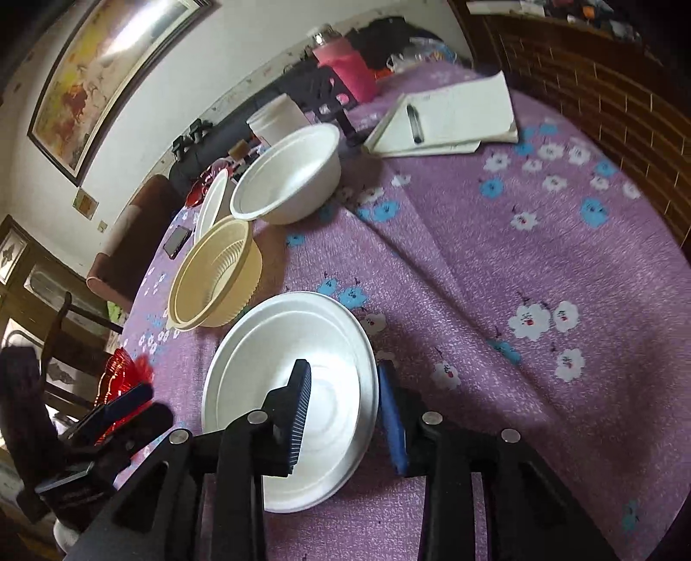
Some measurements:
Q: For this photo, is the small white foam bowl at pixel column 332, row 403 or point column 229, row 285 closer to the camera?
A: The small white foam bowl at pixel column 332, row 403.
